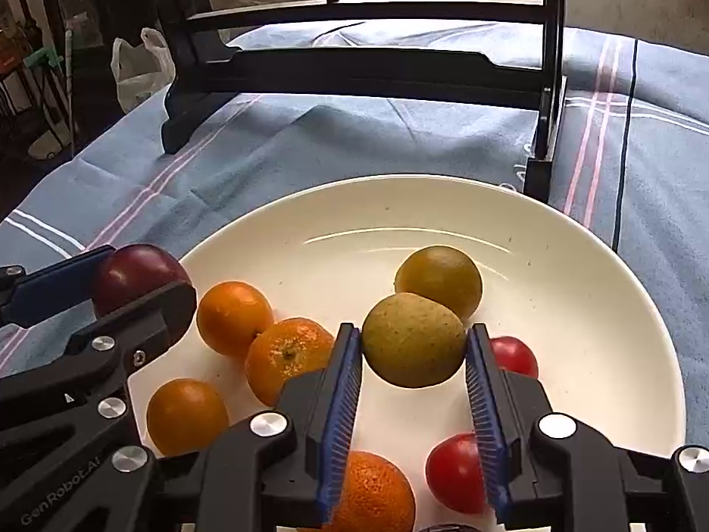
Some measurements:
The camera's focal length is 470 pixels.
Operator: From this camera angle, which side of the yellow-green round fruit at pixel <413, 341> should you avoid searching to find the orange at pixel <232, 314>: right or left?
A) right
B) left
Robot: A)
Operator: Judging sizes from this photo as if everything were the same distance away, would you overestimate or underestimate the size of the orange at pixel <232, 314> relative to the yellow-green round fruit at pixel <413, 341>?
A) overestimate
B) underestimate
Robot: B)
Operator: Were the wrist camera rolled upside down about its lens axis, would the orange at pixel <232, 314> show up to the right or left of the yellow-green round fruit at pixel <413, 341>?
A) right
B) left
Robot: A)
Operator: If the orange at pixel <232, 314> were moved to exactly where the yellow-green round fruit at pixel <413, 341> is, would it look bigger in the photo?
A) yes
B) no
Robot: A)
